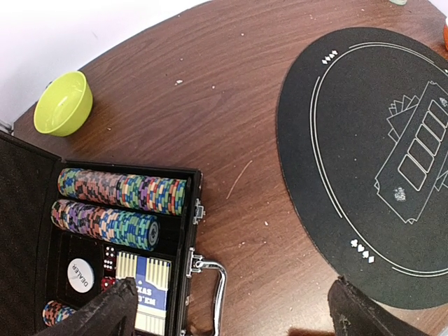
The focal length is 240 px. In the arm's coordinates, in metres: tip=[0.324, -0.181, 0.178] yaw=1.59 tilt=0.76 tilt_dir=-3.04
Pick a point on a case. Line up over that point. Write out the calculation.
Case: at (36, 250)
Spot straight below the gripper: (246, 267)
Gap right in the picture ≈ -0.280 m
Gap up in the picture ≈ -0.003 m
Picture right, in the arm's axes = (cos(yaw), sin(yaw)) = (cos(1.59), sin(1.59)) = (-0.019, 1.000)
Picture up, in the arm's axes = (-sin(yaw), cos(yaw)) = (-1.000, -0.019)
Move = gap right · picture right + gap up · picture up = -0.280 · (-0.019, 1.000) + (-0.003) · (-1.000, -0.019) = (0.008, -0.280) m
Target = tip + move = (0.324, -0.181) + (0.008, -0.280) = (0.332, -0.461) m
Length of the move = √(0.008² + (-0.280)²) = 0.280 m
Lined up already (within 0.02 m)? 0.280 ≥ 0.02, so no
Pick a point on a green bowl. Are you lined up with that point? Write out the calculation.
Green bowl: at (63, 110)
Spot straight below the gripper: (246, 267)
Gap right in the picture ≈ -0.302 m
Gap up in the picture ≈ 0.228 m
Picture right, in the arm's axes = (cos(yaw), sin(yaw)) = (cos(1.59), sin(1.59)) = (-0.019, 1.000)
Picture up, in the arm's axes = (-sin(yaw), cos(yaw)) = (-1.000, -0.019)
Move = gap right · picture right + gap up · picture up = -0.302 · (-0.019, 1.000) + 0.228 · (-1.000, -0.019) = (-0.222, -0.306) m
Target = tip + move = (0.324, -0.181) + (-0.222, -0.306) = (0.102, -0.487) m
Length of the move = √((-0.222)² + (-0.306)²) = 0.378 m
Lined up (within 0.02 m)? 0.378 ≥ 0.02, so no
